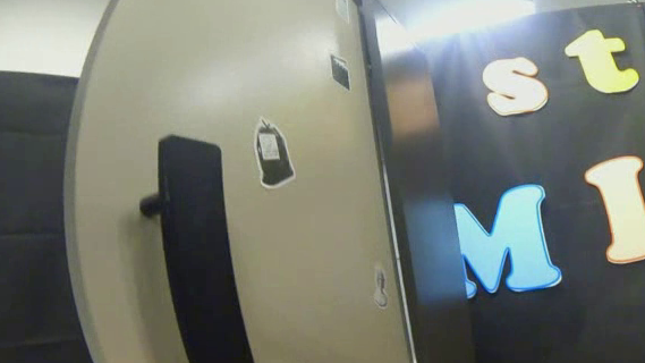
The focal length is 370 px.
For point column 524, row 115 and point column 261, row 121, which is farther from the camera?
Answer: point column 524, row 115
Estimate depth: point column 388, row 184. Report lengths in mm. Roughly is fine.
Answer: 402 millimeters
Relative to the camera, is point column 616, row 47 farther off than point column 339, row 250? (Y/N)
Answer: Y
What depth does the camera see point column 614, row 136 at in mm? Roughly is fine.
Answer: 676 millimeters
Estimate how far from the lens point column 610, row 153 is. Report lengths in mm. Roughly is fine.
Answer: 672 millimeters
